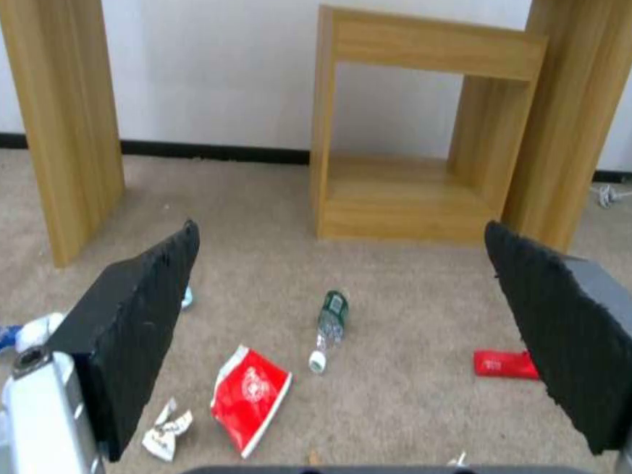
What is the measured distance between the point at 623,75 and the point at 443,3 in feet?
2.234

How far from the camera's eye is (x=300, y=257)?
0.964 m

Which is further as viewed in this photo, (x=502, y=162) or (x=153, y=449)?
(x=502, y=162)

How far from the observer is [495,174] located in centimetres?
107.7

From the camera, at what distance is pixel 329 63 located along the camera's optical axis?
0.901 meters

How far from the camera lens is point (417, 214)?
105.3 centimetres

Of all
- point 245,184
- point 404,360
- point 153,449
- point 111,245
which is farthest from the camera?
point 245,184

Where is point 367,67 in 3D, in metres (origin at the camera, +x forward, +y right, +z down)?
(1.346, 0.200, -0.494)

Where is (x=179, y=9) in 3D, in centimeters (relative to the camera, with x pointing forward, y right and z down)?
(124.3, -49.2, -61.6)

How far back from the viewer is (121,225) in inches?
39.44

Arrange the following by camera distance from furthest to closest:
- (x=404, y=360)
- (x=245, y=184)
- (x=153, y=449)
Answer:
(x=245, y=184) > (x=404, y=360) > (x=153, y=449)

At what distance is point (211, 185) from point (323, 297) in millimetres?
605

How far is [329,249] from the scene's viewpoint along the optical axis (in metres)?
1.007

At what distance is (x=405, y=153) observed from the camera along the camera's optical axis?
1.476 meters

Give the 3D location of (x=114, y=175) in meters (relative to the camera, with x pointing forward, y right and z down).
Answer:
(1.096, -0.637, -0.146)

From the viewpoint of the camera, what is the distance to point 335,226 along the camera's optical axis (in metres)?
1.044

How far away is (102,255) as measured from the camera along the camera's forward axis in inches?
35.24

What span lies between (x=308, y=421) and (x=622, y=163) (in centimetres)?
181.7

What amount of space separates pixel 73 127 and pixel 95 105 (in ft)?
0.419

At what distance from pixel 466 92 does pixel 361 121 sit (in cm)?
39.8

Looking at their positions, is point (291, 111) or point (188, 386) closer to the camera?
point (188, 386)

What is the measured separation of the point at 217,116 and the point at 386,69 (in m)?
0.681

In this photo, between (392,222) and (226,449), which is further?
(392,222)
